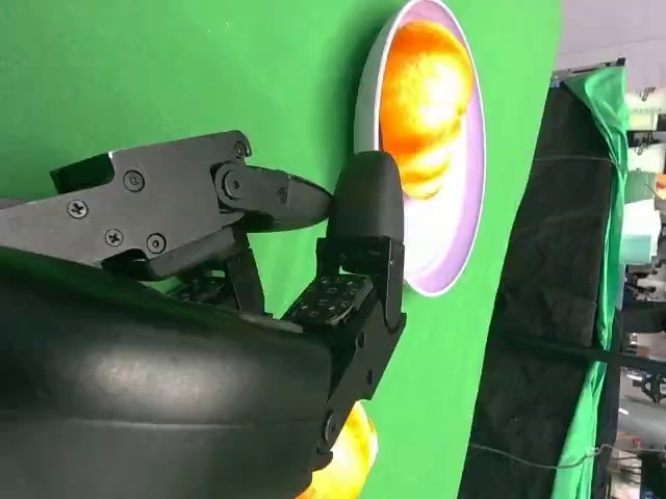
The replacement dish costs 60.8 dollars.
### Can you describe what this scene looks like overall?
A black robotic gripper reaches over a bright green surface, next to a shallow dish with a purplish inside that holds something orange and yellow. Another orange and yellow item is partly hidden below the gripper. Off to the right are black and green fabric and a cluttered background.

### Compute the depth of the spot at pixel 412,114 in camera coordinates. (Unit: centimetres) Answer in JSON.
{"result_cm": 23.8}

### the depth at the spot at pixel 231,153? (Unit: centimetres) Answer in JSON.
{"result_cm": 11.3}

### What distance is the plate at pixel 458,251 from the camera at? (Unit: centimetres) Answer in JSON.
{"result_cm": 36.0}

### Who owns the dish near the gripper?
The photo doesn't show who owns it.

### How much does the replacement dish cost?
60.8 dollars

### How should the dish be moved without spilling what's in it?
Hold it firmly by the rim, keep it level and move it slowly.

